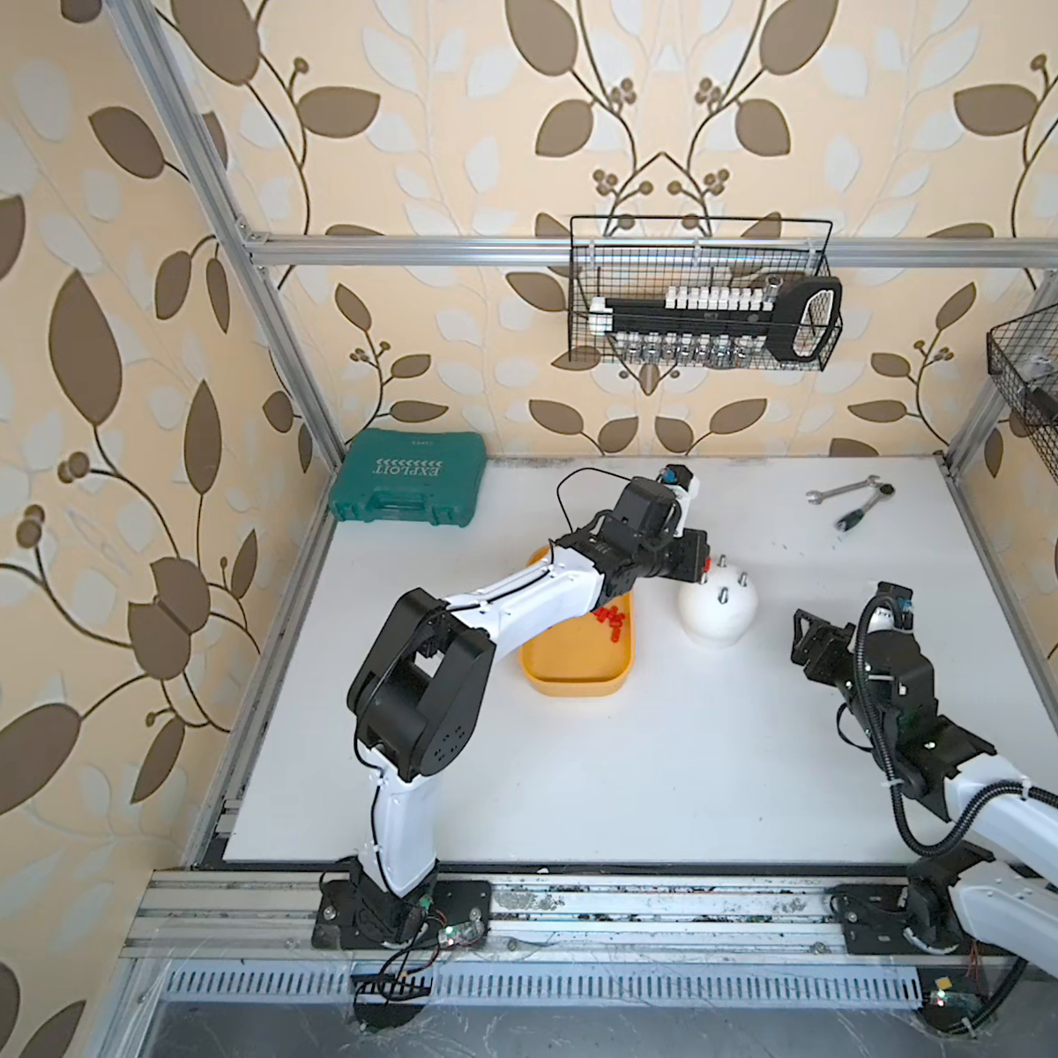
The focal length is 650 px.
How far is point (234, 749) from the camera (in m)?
0.929
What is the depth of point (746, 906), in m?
0.759
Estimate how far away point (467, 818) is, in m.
0.900
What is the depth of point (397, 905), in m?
0.629
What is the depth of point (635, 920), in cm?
75.8
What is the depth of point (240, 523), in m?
0.977
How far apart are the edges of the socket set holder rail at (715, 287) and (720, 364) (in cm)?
10.8
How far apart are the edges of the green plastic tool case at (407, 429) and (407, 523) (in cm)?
19.8
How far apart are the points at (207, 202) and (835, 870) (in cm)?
118.8
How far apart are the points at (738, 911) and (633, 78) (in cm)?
100.4
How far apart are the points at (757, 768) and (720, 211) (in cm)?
77.2
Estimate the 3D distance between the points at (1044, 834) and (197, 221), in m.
1.173
